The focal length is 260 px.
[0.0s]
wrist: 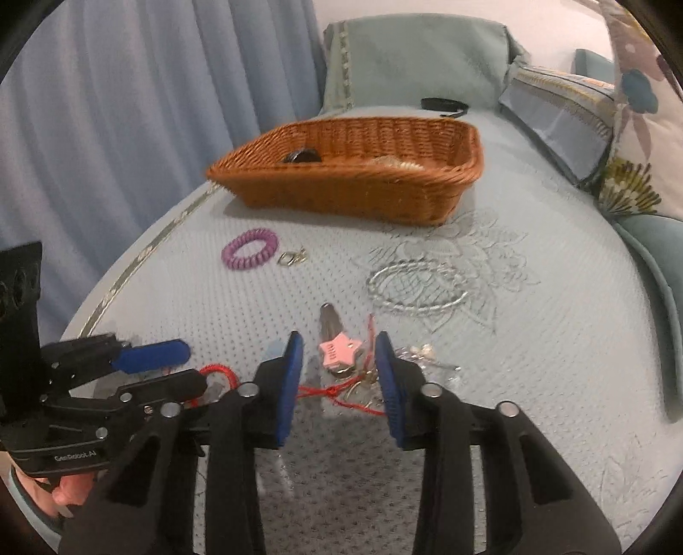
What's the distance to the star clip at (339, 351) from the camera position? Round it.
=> 5 inches
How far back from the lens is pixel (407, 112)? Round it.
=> 28 inches
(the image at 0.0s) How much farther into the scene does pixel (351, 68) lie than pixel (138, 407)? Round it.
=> 30 inches
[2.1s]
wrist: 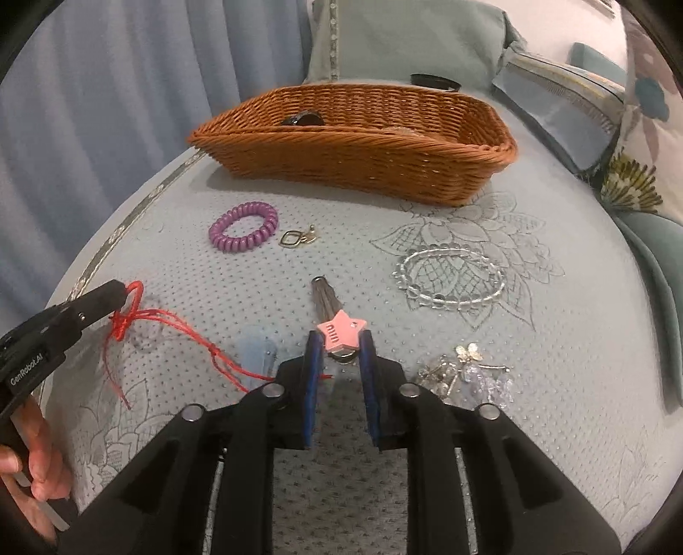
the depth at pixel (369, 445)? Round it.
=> 4 inches
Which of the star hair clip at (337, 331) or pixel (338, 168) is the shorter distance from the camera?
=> the star hair clip at (337, 331)
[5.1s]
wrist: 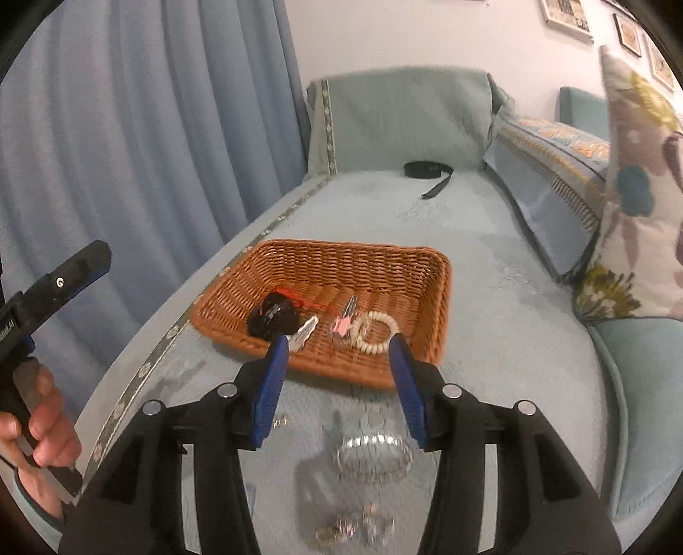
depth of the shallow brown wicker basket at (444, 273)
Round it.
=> 11 inches
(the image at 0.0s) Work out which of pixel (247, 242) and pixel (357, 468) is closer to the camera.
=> pixel (357, 468)
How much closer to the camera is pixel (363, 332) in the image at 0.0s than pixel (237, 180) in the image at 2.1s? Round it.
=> 4 inches
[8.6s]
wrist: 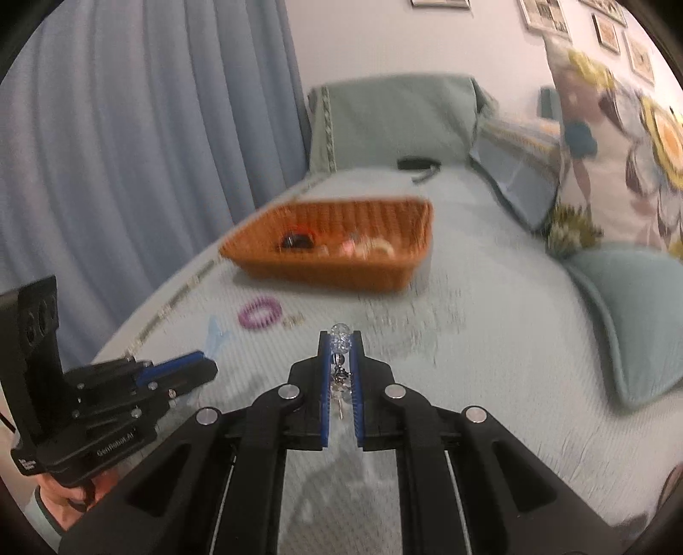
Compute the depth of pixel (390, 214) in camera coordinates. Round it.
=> 16 inches
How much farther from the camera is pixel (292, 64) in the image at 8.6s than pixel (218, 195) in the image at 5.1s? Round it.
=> 12 inches
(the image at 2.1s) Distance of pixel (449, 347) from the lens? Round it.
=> 5 inches
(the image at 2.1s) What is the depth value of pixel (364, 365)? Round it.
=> 4 inches
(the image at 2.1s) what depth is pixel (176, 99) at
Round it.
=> 17 inches
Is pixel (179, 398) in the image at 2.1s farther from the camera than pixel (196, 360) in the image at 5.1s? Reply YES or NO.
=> NO
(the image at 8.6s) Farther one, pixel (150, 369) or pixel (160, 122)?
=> pixel (160, 122)
